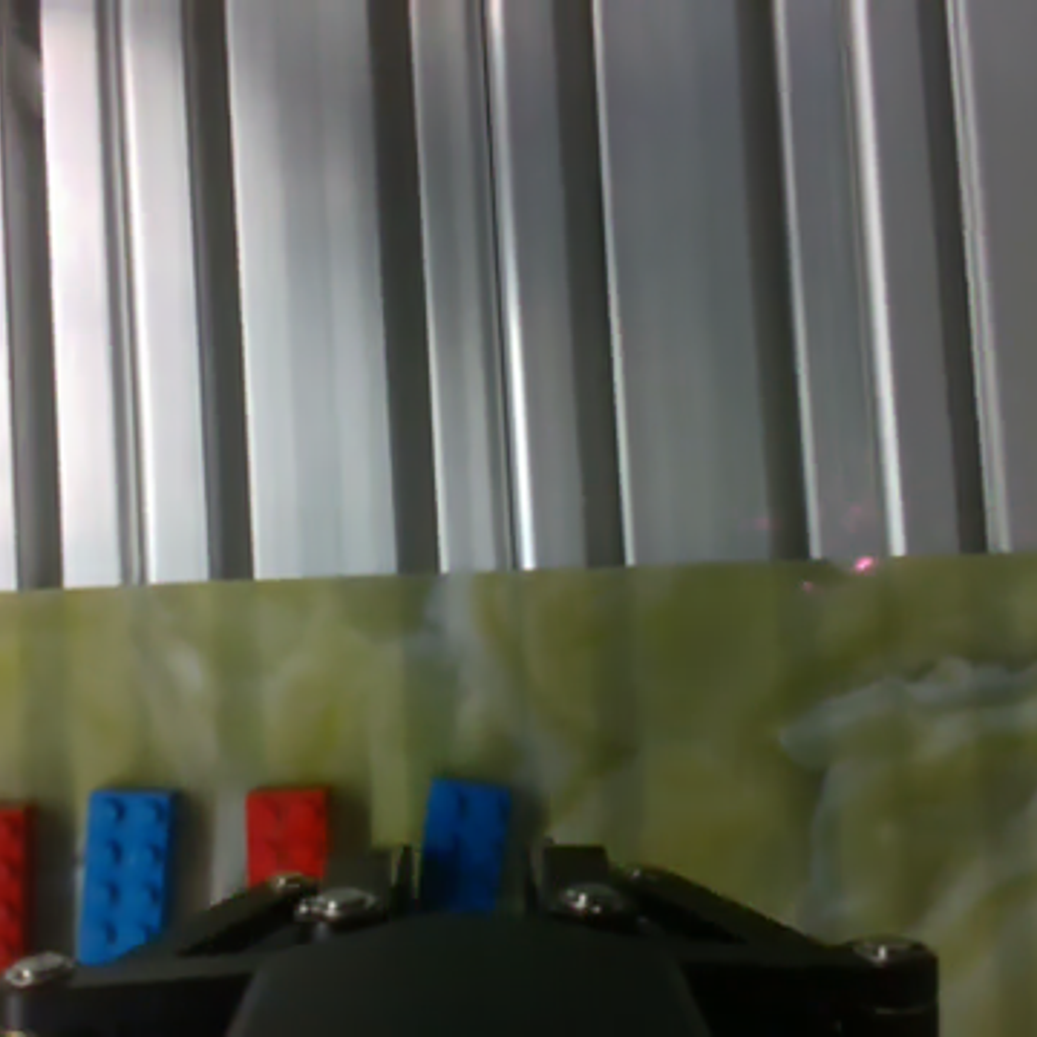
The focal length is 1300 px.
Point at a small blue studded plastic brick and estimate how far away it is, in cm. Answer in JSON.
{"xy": [128, 816], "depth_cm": 26.1}
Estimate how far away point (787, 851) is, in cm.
27.2
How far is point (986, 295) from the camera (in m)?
0.281
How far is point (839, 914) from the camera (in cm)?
27.1
